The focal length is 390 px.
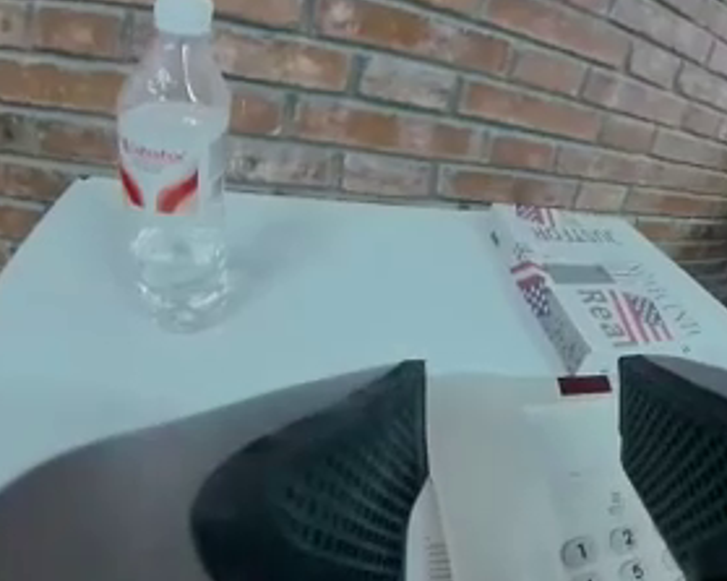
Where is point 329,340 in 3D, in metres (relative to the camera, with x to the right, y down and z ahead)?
(-0.028, 0.040, 0.344)

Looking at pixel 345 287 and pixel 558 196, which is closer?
pixel 345 287

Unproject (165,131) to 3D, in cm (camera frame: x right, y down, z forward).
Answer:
(-11.6, -8.1, 21.7)

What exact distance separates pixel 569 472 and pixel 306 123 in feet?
1.348

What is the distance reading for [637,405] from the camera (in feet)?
0.265

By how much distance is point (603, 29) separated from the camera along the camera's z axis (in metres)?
0.365

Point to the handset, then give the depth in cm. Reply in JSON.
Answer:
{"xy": [465, 527], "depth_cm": 20.2}

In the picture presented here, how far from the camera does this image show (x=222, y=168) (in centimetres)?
26.1

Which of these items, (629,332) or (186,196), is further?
(629,332)

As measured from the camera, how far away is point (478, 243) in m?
0.475

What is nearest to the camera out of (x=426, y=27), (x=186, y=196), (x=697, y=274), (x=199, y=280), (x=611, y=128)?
(x=186, y=196)

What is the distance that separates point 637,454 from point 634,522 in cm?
15.2

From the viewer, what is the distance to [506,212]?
1.549ft

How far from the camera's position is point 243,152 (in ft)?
1.476

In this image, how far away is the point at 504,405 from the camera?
0.753ft

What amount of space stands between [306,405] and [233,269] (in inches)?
12.87

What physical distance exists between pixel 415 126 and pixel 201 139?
11.29 inches

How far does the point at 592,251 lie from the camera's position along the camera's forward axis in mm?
423
